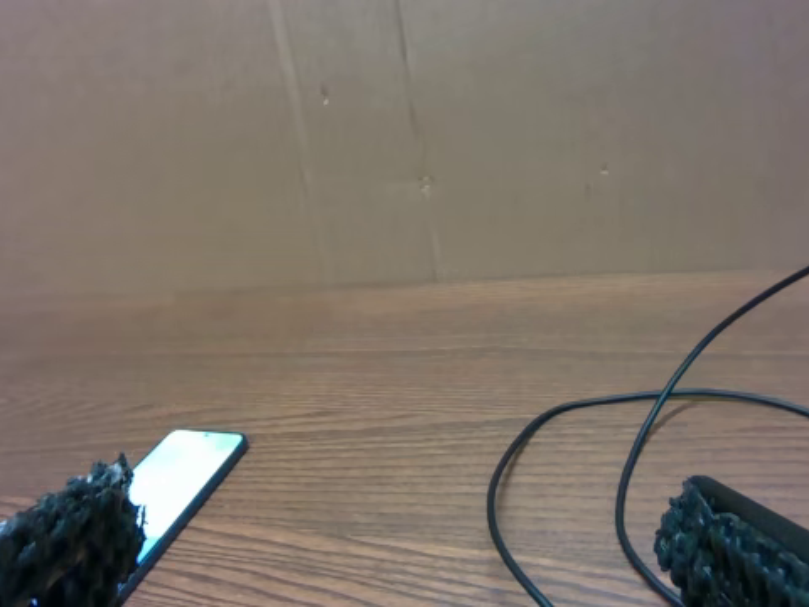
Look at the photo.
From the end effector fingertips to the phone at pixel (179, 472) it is 36 cm.
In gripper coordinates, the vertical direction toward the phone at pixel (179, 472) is down.
